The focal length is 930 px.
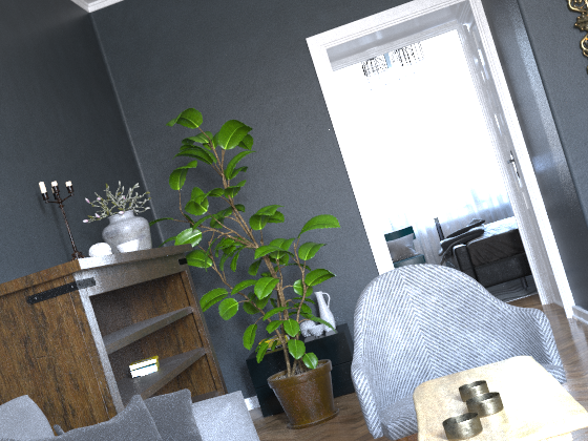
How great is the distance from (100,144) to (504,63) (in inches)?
102

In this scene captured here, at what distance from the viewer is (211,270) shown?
21.0ft

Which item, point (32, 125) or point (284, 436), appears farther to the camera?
point (284, 436)

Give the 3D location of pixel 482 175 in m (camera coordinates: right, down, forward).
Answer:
(2.10, -0.49, 10.65)

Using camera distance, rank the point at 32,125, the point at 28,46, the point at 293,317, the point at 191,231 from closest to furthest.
1. the point at 32,125
2. the point at 28,46
3. the point at 191,231
4. the point at 293,317

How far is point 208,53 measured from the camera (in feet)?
20.9

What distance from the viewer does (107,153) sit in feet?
18.9

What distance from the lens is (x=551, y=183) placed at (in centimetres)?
567

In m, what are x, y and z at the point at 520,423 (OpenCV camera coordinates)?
(0.42, 0.38, 1.76)

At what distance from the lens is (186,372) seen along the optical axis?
16.4 feet

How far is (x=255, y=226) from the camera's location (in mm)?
5257

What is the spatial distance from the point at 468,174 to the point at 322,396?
19.7ft

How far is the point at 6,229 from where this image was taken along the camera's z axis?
3.83m

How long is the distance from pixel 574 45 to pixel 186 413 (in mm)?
3260

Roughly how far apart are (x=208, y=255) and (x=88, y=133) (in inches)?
39.9

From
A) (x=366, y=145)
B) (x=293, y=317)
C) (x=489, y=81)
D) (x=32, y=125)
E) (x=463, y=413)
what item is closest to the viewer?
(x=463, y=413)

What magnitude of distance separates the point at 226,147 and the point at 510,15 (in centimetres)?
175

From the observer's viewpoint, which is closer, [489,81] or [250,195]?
[250,195]

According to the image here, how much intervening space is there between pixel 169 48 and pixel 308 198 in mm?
1401

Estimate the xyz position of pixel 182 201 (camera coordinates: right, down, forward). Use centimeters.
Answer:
(-77, -13, 641)

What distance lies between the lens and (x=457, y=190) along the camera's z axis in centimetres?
1074

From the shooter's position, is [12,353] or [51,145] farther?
[51,145]

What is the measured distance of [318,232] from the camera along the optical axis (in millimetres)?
6317
